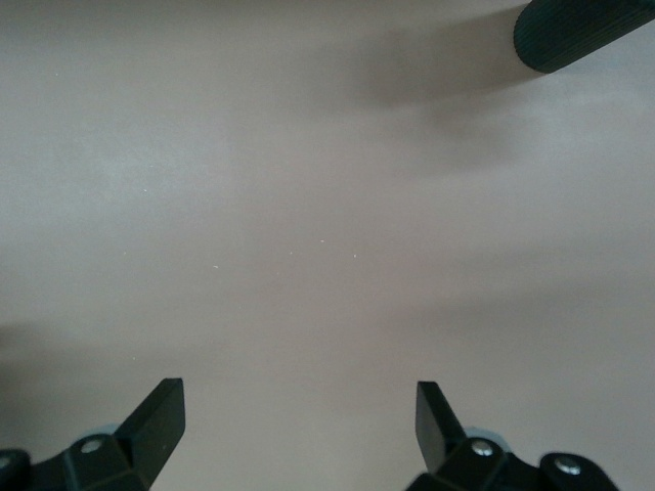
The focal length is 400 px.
the spot at pixel <127, 336> distance to camera: 57.9 cm
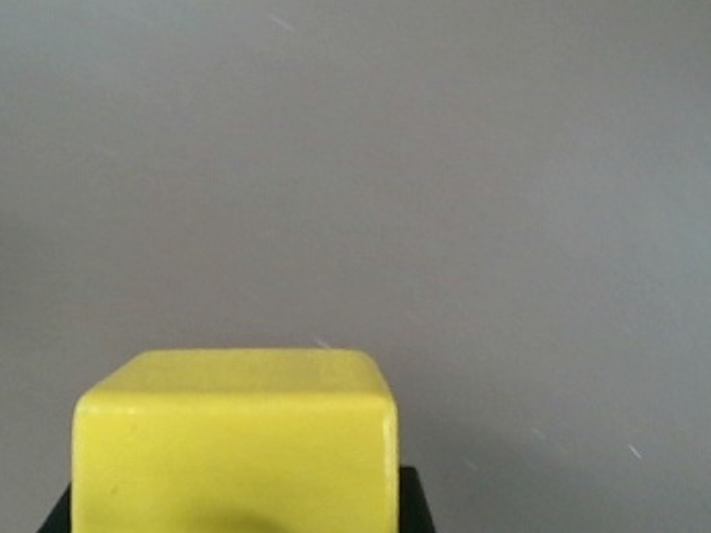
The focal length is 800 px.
the spot at pixel <556, 476> distance to camera: 38.2 cm
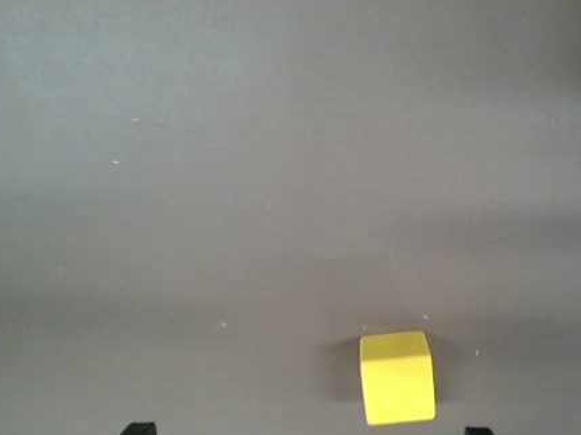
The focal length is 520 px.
the spot at pixel <570, 276> distance to camera: 36.8 cm
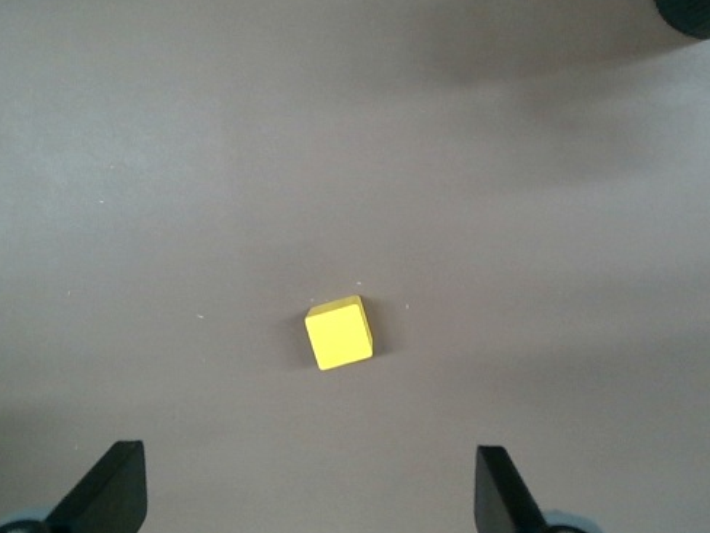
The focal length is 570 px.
the spot at pixel <675, 188> distance to camera: 51.1 cm
